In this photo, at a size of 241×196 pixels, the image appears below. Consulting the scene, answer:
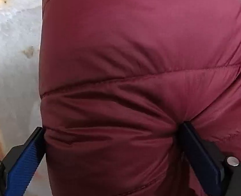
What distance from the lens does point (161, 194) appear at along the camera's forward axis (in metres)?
0.094

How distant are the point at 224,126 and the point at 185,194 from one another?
5.2 cm

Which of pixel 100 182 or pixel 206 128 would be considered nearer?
pixel 100 182

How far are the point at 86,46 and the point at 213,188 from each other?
9.5 centimetres

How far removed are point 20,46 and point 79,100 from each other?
0.120 meters

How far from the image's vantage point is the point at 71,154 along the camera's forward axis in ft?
0.299

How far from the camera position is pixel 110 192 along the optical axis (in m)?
0.087

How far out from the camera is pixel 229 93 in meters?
0.108

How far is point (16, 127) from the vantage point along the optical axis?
14.2 cm

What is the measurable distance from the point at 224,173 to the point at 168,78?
0.058 m

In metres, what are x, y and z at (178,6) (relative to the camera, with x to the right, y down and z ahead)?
(0.034, -0.051, 0.087)

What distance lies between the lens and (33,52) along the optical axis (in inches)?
6.27

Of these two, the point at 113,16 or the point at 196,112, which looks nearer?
the point at 113,16

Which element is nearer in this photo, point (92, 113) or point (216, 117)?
point (92, 113)

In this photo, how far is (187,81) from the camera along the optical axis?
0.314ft

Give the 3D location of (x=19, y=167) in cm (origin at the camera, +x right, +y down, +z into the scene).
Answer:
(-4.9, 3.6, 7.3)

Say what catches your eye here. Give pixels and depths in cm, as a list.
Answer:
- maroon quilted puffer jacket [140, 51]: 8.7 cm

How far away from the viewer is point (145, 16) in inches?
3.30
